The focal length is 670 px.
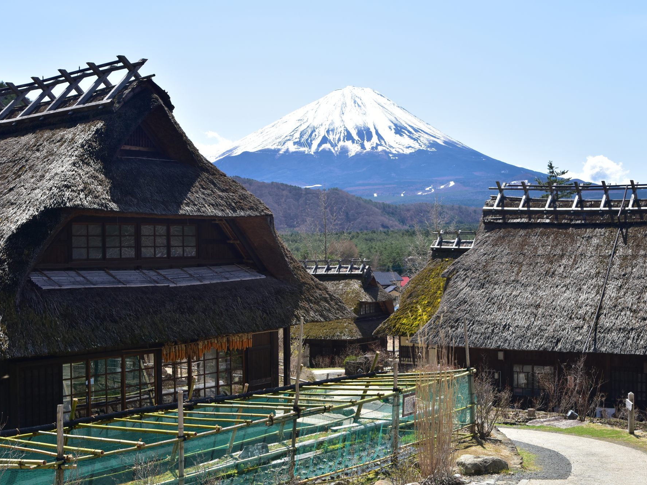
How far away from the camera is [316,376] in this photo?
29.0 metres

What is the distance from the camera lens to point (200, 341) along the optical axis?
46.5 feet

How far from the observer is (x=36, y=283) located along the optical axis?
39.3 ft

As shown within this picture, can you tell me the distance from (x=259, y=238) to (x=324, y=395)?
5.05 m

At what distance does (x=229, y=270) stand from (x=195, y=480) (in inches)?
319

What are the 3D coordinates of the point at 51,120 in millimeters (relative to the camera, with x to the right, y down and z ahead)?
(-6057, -2731, 15100)

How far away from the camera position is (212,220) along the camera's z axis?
632 inches

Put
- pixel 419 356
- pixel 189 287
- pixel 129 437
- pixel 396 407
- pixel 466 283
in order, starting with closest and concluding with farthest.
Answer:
pixel 129 437
pixel 396 407
pixel 189 287
pixel 419 356
pixel 466 283

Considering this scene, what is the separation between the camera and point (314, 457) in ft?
33.6

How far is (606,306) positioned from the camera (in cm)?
1911

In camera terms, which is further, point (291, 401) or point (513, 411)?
point (513, 411)

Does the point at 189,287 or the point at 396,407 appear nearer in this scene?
the point at 396,407

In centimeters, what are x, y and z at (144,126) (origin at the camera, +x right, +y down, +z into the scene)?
(-406, -262, 1533)

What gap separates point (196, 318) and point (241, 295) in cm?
158

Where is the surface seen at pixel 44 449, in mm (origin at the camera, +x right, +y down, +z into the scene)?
(-3669, 2730, 8909)

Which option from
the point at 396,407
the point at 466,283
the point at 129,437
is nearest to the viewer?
the point at 129,437

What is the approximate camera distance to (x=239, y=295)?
49.4ft

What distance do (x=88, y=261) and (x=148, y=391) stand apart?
2953 mm

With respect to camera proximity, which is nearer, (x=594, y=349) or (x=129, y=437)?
(x=129, y=437)

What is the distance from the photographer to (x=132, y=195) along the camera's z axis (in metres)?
13.2

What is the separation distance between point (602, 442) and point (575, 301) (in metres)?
5.80

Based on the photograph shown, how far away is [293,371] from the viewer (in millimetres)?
31154

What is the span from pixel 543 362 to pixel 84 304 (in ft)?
44.0
